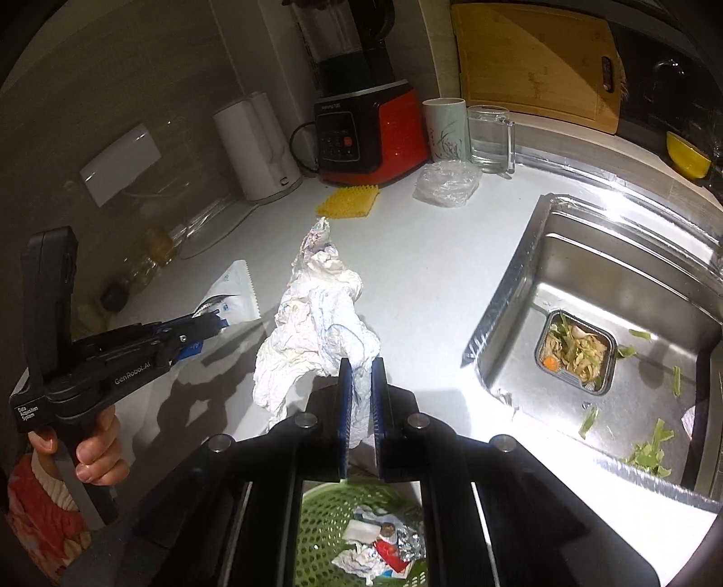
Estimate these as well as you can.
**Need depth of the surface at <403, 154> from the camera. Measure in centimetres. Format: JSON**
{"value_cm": 47.7}

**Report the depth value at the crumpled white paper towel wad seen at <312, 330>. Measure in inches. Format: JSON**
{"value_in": 5.2}

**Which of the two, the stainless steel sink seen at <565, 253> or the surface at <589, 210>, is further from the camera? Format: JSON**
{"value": "stainless steel sink seen at <565, 253>"}

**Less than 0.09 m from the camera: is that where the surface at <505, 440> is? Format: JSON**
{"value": true}

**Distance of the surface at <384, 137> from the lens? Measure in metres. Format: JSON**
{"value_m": 0.436}

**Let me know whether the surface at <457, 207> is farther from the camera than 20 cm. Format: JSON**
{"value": true}

